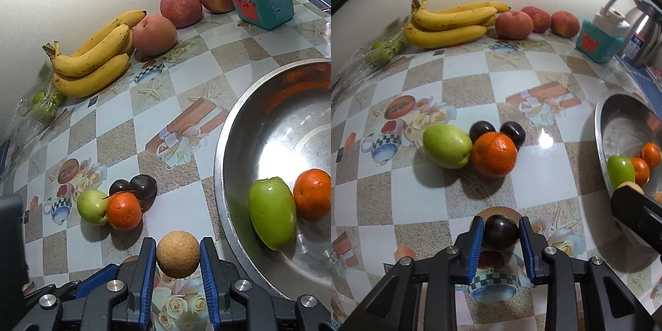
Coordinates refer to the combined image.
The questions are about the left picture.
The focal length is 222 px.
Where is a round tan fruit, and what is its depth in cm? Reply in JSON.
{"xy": [178, 253], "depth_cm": 10.7}
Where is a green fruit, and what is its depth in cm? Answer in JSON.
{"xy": [272, 212], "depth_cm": 14.4}
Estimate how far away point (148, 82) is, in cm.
29.6
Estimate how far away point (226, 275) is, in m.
0.088
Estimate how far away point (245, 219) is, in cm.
16.5
